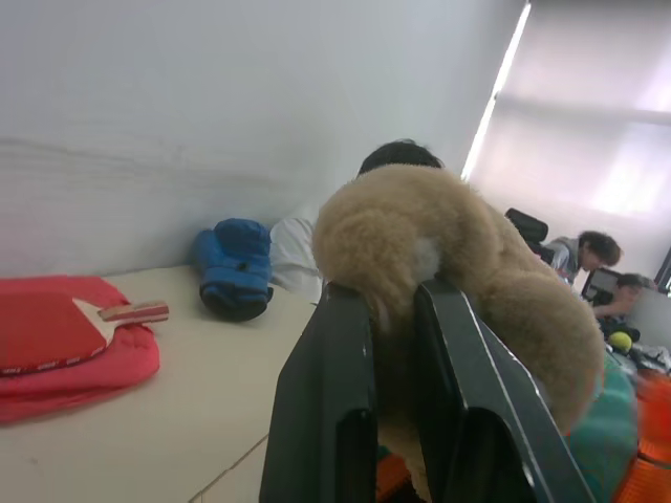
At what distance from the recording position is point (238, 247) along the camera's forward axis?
888mm

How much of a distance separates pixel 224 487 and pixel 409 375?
0.390 m

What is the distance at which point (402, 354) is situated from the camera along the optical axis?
8.0 cm

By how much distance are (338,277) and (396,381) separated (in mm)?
23

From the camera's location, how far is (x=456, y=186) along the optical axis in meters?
0.101

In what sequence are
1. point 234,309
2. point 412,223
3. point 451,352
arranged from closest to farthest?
point 451,352
point 412,223
point 234,309

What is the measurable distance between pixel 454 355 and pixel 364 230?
1.28 inches

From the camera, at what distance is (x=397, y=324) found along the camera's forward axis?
8.0 centimetres

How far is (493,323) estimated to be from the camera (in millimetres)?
96

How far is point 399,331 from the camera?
0.263 feet

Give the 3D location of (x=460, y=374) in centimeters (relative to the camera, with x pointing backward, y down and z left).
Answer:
(-6.3, 1.8, -1.9)

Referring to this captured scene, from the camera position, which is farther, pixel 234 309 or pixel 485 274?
pixel 234 309

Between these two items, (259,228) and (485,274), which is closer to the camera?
(485,274)

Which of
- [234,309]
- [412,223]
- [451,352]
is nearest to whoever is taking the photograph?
[451,352]

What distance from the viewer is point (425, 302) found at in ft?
0.258

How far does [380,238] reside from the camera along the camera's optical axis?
0.278 feet

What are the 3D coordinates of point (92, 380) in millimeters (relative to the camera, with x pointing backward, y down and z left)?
(-441, 138, 260)

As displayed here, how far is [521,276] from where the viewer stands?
10.0 cm

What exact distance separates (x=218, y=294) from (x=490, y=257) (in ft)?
2.114

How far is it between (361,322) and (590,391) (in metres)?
0.061

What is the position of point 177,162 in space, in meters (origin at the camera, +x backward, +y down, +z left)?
(-0.785, -0.173, 0.298)

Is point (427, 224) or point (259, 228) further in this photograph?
point (259, 228)

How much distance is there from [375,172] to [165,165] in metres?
0.754
